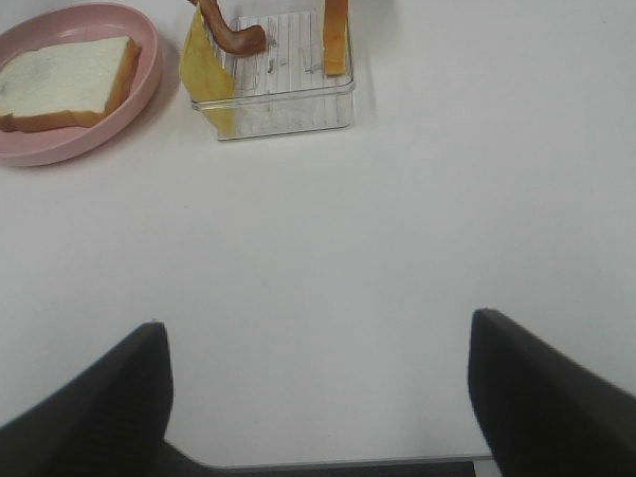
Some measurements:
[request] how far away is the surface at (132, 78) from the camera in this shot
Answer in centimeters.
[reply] Looks like 49.1 centimeters.
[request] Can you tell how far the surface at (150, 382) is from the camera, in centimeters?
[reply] The camera is 10.6 centimeters from the surface at (150, 382).
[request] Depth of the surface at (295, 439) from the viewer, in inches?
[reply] Maybe 12.2 inches.
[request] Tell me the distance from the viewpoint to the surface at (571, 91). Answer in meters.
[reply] Roughly 0.426 meters.
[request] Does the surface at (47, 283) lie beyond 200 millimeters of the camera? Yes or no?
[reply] Yes.
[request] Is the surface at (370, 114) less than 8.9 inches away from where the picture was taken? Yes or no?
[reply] No.
